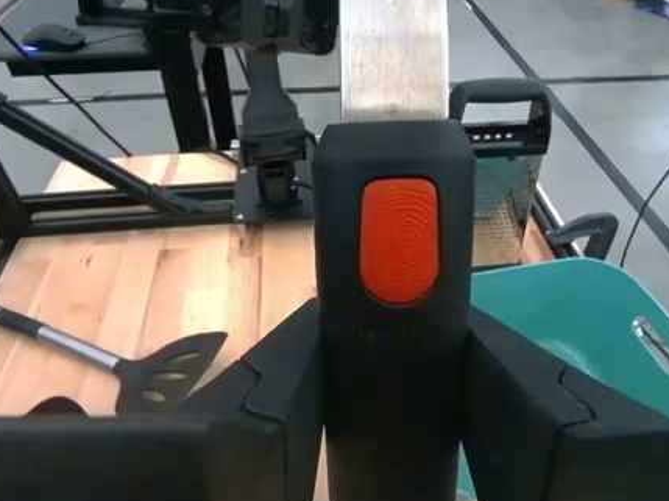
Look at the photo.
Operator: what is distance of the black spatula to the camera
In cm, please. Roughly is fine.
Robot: around 52 centimeters
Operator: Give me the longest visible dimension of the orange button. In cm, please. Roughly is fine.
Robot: around 2 centimeters
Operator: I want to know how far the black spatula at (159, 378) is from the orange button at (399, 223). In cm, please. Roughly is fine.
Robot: around 50 centimeters
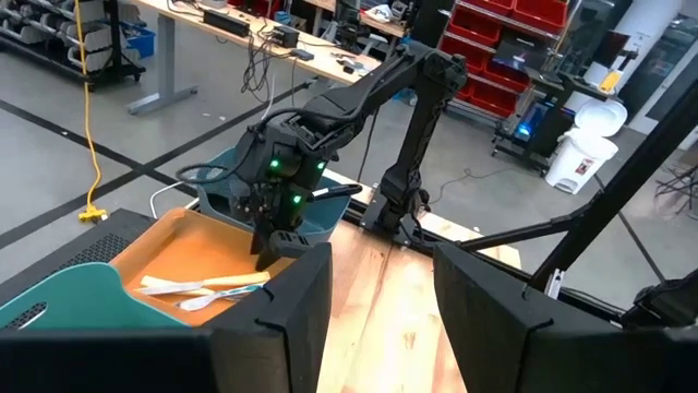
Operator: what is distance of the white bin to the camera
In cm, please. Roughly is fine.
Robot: around 341 centimeters
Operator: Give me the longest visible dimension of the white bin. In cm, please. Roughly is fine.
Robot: around 61 centimeters
